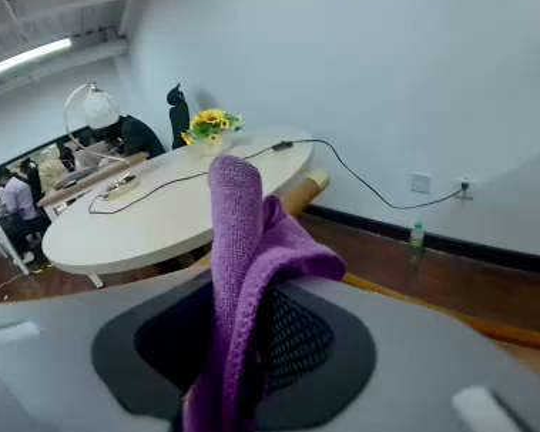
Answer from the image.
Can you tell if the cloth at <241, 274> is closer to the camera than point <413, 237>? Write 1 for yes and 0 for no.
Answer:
1
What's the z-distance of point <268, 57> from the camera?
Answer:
~97.7 centimetres
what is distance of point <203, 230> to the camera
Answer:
~33.3 centimetres
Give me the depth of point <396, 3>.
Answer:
~47.2 centimetres
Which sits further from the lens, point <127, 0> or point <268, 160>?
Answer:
Point <127, 0>
